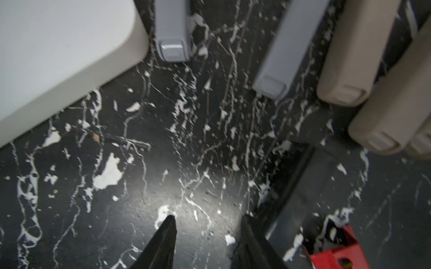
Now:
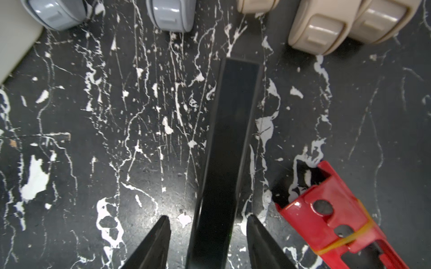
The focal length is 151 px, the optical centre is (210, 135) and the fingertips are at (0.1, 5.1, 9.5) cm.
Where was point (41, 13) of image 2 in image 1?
[165, 49]
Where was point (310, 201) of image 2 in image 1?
[337, 257]
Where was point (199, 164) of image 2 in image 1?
[253, 201]
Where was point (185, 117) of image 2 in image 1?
[251, 161]
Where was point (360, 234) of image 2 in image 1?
out of view
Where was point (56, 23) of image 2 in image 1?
[172, 59]
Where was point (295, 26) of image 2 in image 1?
[358, 124]
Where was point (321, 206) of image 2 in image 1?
[344, 262]
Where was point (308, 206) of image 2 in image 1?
[335, 259]
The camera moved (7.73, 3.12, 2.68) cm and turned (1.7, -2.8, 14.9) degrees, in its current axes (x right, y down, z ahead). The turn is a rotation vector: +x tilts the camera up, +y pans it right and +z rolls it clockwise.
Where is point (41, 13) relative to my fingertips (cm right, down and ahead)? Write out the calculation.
Match in image 1: (165, 49)
Lens distortion: small
Corrected for the turn = (165, 49) rotated by (-1.7, 2.8, -14.9) degrees = (154, 69)
Disparity in x = 154 - 41 = 113 px
Pixels from centre = 154 - 210 = -56 px
Depth = (focal length * move right - pixels from centre * move ahead) / disparity = (151 * 7.73 - (-56) * 2.68) / 113 = (1167.23 - (-150.08)) / 113 = 1317.31 / 113 = 11.7 cm
Right of the camera ~ -13.1 cm
Down from the camera ~ -8.9 cm
Offset = (right, down, depth) - fingertips = (-13.1, -8.9, 11.7) - (0.1, 5.1, 9.5) = (-13.2, -14.0, 2.2) cm
Between the fingers? no
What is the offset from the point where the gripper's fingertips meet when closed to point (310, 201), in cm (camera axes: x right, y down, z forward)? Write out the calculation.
Match in image 1: (337, 257)
Lens distortion: small
Corrected for the turn = (337, 257) rotated by (-1.7, 2.8, -14.9) degrees = (383, 230)
Disparity in x = 383 - 310 = 73 px
Pixels from centre = 383 - 210 = 173 px
Depth = (focal length * move right - pixels from centre * move ahead) / disparity = (151 * 7.73 - 173 * 2.68) / 73 = (1167.23 - 463.64) / 73 = 703.59 / 73 = 9.6 cm
Right of the camera ~ 6.4 cm
Down from the camera ~ 3.9 cm
Offset = (right, down, depth) - fingertips = (6.4, 3.9, 9.6) - (0.1, 5.1, 9.5) = (6.3, -1.2, 0.1) cm
Between the fingers? no
